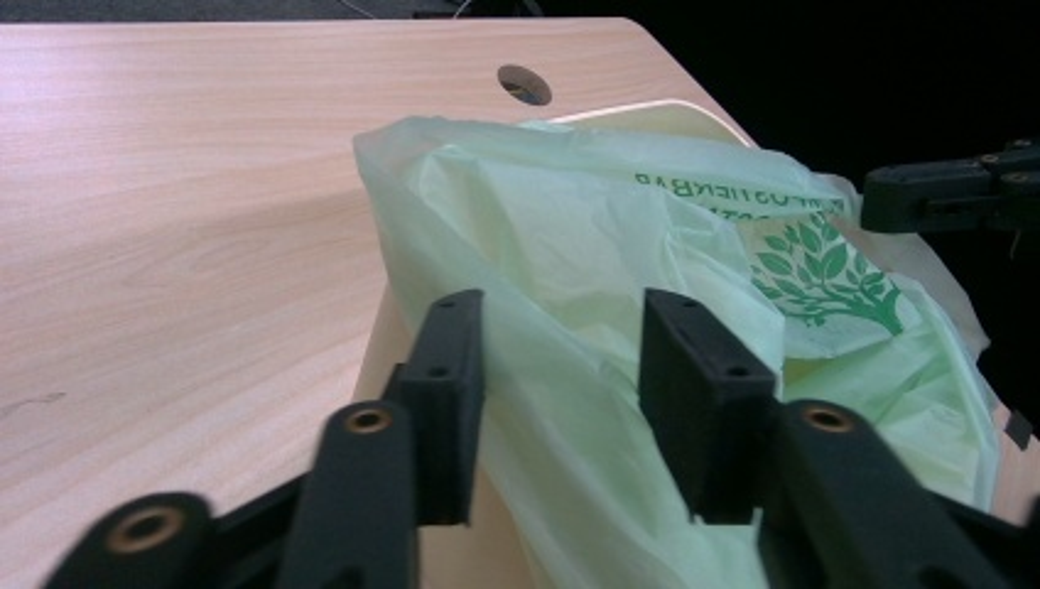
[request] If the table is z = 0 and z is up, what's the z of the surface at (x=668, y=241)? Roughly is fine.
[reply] about 136 mm
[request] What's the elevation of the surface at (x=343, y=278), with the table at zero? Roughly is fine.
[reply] about 0 mm
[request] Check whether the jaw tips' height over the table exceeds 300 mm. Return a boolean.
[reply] false
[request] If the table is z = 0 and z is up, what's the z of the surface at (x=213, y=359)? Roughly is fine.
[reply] about 0 mm
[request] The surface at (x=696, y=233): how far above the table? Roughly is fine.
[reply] about 137 mm
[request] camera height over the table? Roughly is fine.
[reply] about 234 mm
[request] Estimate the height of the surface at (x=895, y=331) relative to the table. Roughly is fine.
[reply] about 142 mm
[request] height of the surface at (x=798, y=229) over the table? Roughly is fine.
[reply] about 141 mm
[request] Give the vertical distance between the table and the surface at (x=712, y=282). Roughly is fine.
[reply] about 135 mm
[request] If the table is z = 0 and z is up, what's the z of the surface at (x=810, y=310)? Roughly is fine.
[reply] about 130 mm
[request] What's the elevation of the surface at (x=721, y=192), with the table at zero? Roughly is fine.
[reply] about 142 mm
